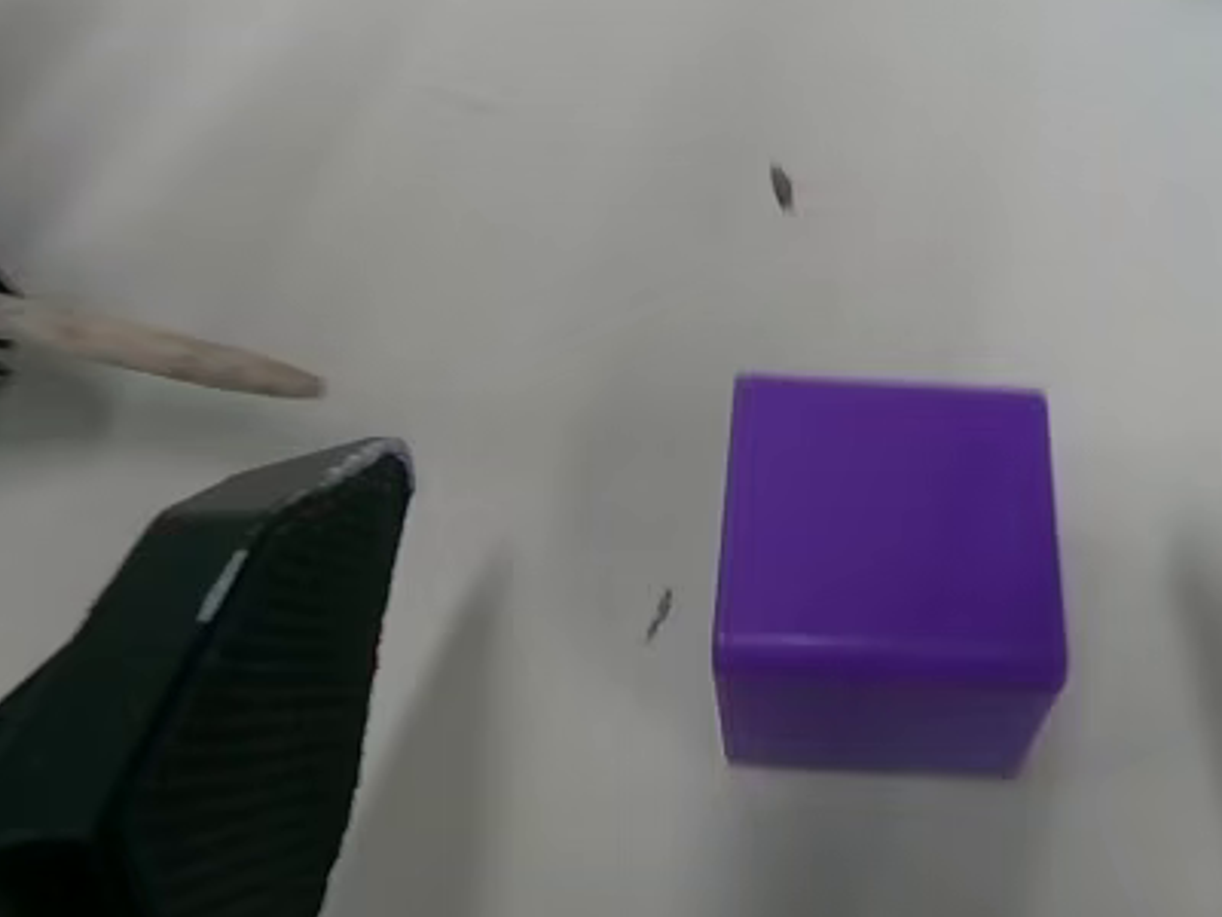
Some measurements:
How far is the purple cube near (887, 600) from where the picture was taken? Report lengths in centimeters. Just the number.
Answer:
9.5
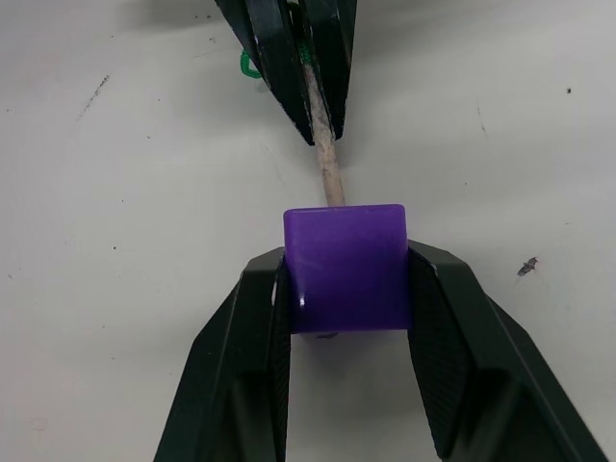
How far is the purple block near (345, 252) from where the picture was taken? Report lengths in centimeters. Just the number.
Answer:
8.4
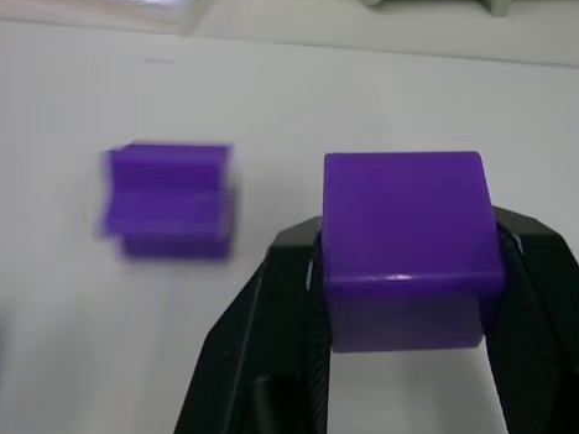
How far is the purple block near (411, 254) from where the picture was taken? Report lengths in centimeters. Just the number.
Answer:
7.7
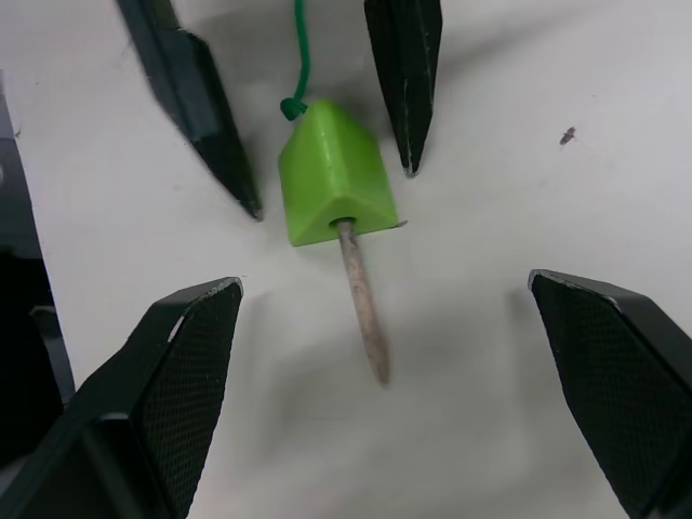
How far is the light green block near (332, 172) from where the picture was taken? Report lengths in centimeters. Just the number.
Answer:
10.1
